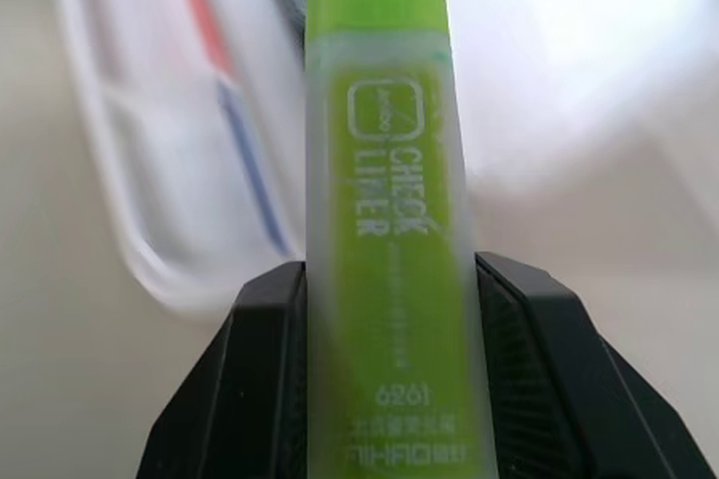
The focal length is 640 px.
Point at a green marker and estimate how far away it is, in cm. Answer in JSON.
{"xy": [401, 430], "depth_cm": 7.8}
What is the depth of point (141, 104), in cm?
18.3
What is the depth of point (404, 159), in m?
0.091
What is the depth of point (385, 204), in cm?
8.9
